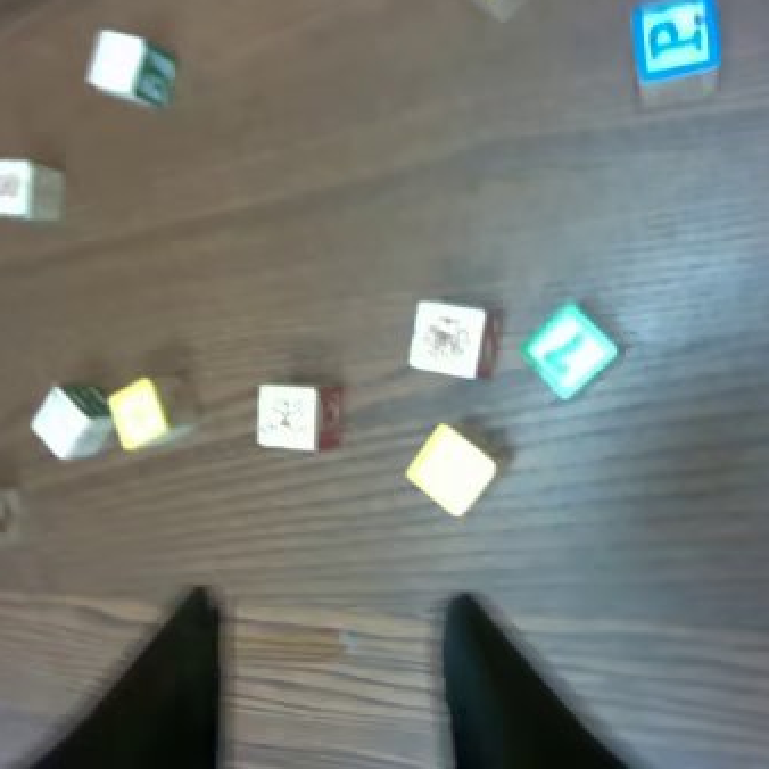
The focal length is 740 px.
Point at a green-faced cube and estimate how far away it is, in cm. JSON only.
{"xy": [572, 349], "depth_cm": 29.8}
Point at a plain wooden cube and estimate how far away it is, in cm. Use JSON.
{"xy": [299, 408], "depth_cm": 35.0}
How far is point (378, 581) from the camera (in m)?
0.363
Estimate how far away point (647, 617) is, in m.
0.312
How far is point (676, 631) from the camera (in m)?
0.307
